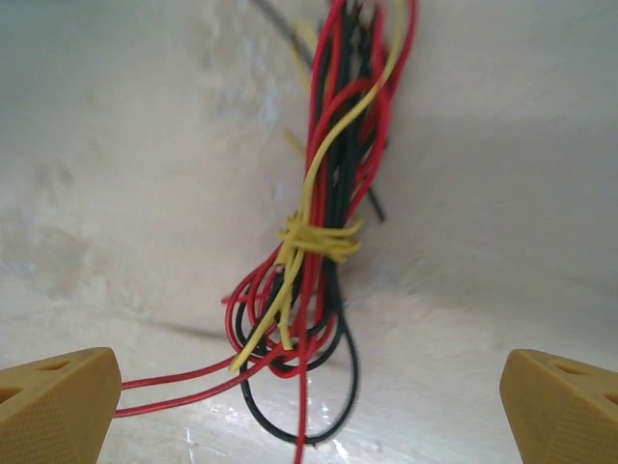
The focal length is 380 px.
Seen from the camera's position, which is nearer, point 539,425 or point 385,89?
point 539,425

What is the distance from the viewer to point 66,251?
0.769ft

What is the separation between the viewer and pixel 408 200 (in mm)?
185

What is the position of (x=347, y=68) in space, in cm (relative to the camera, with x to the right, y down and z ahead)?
(1.7, -7.0, 16.3)

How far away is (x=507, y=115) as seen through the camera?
0.18m

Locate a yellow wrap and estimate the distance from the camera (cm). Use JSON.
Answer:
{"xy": [321, 240], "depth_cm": 15.8}

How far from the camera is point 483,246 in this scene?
17.4 cm

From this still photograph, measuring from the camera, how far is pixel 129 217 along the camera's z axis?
0.738 ft

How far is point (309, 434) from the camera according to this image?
0.607 feet

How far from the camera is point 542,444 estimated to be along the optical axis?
0.260 ft

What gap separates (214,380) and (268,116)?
0.14 metres

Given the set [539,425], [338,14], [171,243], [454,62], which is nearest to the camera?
[539,425]

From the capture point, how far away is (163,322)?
212mm

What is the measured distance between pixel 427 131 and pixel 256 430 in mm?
172

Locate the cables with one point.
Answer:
(317, 192)

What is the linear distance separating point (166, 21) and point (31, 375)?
8.87 inches

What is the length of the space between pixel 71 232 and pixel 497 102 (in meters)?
0.25

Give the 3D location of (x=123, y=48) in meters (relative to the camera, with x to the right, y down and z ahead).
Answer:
(-0.117, -0.115, 0.240)

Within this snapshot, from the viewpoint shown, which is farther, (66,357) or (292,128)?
(292,128)
